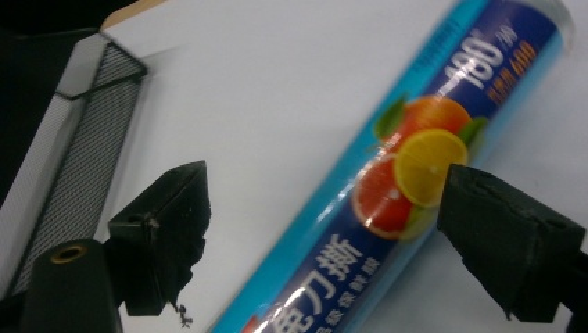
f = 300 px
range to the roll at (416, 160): 13 centimeters
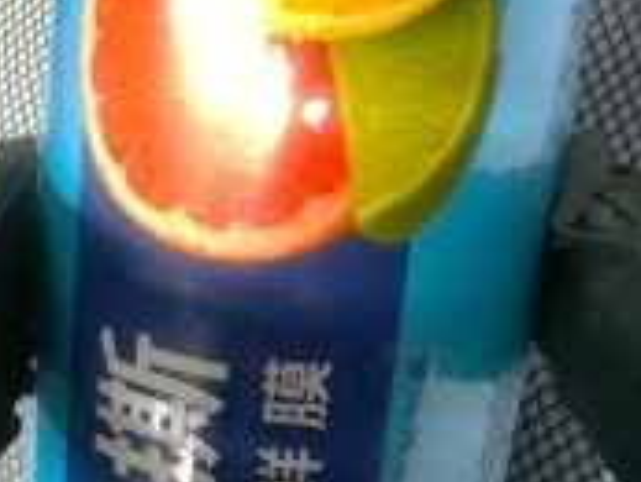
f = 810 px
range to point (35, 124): 22 centimeters
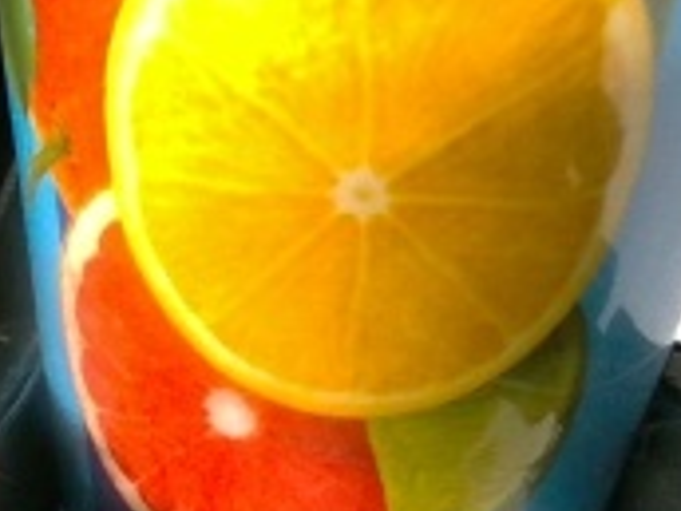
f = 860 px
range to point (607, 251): 6 centimeters
